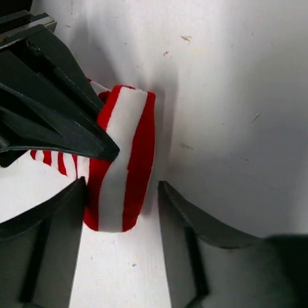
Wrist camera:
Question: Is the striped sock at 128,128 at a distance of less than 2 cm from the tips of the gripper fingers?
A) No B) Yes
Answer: A) No

